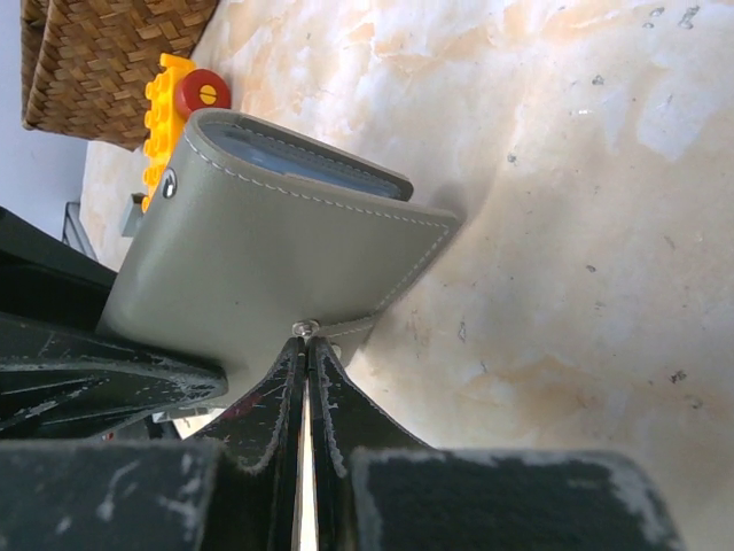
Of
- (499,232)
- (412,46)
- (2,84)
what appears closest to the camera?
(499,232)

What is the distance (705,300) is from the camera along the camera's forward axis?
0.104 meters

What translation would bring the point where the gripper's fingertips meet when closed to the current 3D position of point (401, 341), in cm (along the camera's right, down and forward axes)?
(2.9, 0.0, 1.7)

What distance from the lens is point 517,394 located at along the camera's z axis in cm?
13.4

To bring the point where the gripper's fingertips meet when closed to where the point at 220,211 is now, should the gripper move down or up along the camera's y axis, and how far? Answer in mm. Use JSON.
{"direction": "up", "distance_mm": 36}

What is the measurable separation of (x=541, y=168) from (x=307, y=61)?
0.121 meters

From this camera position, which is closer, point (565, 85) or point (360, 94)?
point (565, 85)

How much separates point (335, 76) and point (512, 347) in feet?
0.405

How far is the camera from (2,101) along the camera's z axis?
501mm

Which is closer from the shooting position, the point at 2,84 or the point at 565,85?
the point at 565,85

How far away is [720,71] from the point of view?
10.3 cm

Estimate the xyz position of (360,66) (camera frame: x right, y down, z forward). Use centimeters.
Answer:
(-0.3, -7.7, 18.2)

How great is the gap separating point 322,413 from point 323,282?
0.185 feet

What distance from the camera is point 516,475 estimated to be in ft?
0.109

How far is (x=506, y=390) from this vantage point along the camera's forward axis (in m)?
0.136

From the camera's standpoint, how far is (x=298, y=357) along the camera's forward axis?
122 mm

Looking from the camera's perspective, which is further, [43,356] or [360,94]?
[360,94]

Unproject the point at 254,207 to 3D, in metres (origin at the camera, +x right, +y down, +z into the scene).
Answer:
(-0.027, -0.016, 0.114)

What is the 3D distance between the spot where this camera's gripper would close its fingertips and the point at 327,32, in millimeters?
129

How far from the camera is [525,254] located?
133 millimetres

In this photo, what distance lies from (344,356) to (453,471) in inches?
5.64

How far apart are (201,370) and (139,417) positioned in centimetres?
2.8

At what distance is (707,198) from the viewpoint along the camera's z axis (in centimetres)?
10.4

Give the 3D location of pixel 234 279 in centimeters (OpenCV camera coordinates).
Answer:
(-3.5, 0.1, 12.9)

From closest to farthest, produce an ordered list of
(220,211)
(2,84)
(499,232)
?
1. (220,211)
2. (499,232)
3. (2,84)

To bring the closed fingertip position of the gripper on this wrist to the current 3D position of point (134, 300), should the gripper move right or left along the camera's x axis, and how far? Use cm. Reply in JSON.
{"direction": "left", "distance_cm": 4.5}
